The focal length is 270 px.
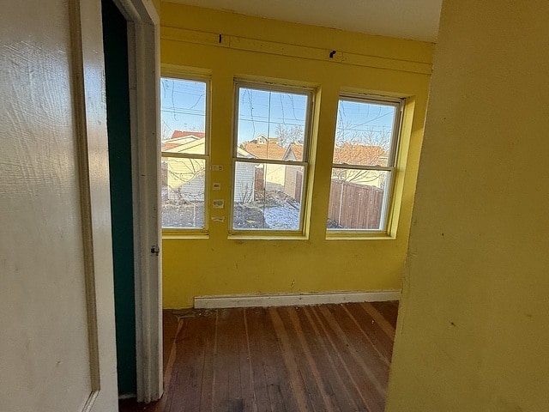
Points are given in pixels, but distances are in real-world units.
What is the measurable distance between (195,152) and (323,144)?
1126 mm

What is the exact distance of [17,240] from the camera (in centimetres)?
35

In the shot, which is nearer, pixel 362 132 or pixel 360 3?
pixel 360 3

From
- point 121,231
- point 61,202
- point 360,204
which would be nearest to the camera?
point 61,202

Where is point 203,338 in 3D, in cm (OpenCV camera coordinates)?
(-55, 103, 213)

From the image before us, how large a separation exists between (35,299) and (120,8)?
1.19m

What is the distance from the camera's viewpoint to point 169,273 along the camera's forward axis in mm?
2400

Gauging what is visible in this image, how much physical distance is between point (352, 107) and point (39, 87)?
8.30ft

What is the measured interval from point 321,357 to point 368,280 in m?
1.07

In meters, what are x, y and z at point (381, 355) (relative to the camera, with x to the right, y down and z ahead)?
(0.80, 1.13, 2.07)

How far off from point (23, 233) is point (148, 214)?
106 centimetres

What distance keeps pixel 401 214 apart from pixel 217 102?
2.01m

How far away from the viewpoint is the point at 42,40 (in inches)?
15.3

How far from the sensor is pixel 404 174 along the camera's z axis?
2662 millimetres

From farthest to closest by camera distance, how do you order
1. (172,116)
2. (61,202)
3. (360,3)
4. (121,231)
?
(172,116) → (360,3) → (121,231) → (61,202)

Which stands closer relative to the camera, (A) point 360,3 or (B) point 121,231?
(B) point 121,231

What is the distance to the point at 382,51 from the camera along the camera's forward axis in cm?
236

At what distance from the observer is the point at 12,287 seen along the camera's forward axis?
34 centimetres

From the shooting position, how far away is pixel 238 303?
2566mm

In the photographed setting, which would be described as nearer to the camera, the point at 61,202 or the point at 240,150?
the point at 61,202

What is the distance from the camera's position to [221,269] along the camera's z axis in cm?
248

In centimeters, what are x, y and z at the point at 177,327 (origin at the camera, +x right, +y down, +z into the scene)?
(-79, 99, 225)

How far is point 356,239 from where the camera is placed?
2.70m
